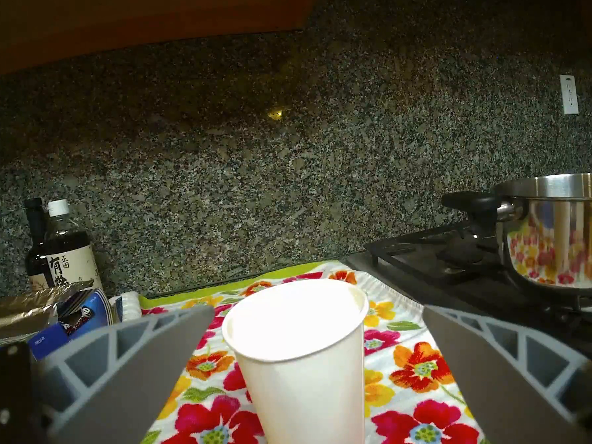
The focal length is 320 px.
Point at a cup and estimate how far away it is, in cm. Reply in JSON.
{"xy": [302, 388], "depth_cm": 14.8}
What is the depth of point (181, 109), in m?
0.552
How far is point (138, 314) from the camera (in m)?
0.407
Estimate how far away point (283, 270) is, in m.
0.607
